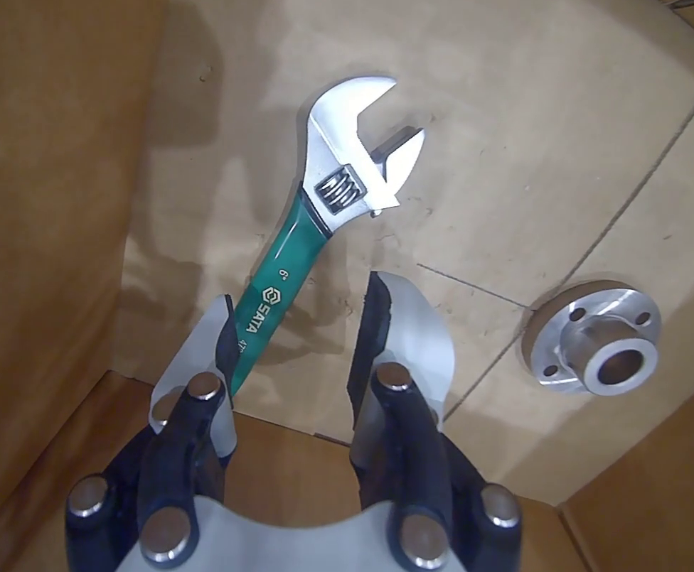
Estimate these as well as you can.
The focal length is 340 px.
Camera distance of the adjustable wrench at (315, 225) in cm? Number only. 12.4
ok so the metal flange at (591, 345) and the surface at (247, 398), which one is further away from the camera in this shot surface at (247, 398)
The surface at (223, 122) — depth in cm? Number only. 11.0
